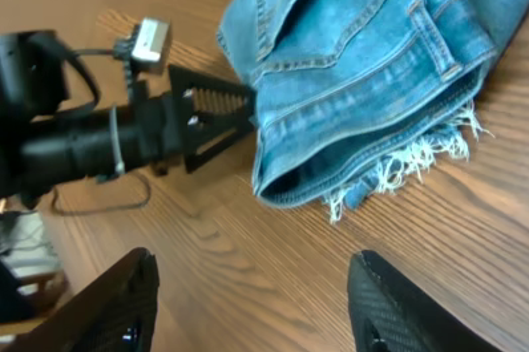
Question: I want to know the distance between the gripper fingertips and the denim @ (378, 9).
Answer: 8.6 in

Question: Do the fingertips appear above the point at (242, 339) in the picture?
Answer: yes

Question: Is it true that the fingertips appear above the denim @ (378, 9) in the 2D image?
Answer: no

